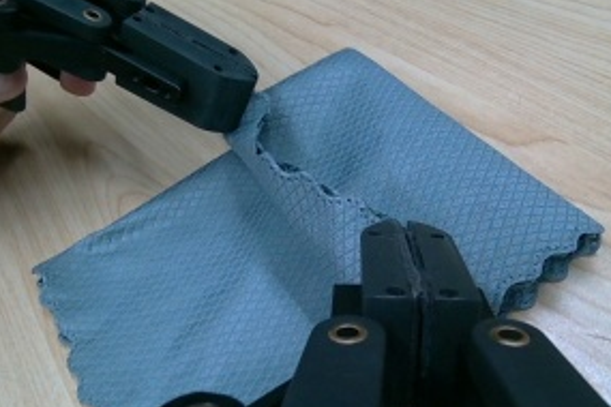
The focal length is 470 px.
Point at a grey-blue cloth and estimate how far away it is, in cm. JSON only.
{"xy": [185, 296], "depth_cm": 14.5}
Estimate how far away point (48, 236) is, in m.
0.18
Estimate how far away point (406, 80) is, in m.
0.20
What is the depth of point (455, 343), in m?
0.08
